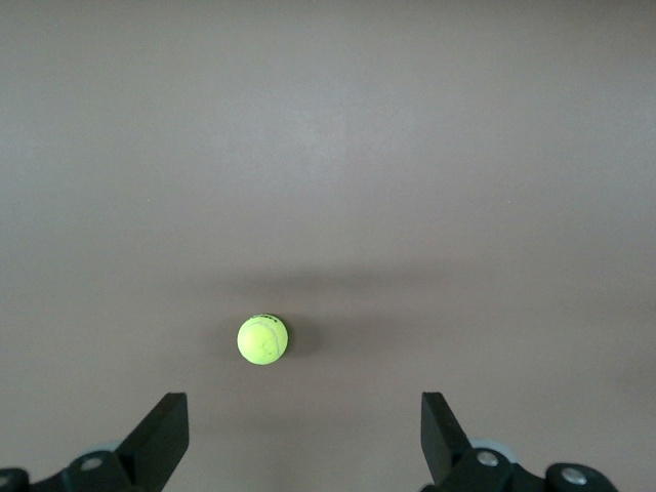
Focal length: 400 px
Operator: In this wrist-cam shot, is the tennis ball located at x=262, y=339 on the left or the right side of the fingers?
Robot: Easy: left.
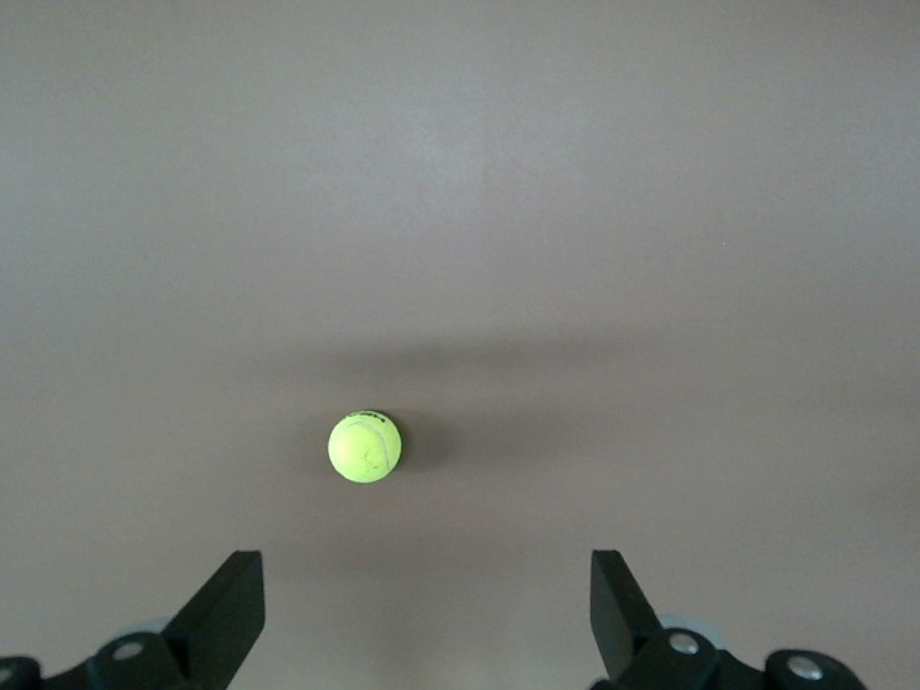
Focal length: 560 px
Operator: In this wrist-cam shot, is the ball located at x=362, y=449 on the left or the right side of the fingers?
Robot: Easy: left.
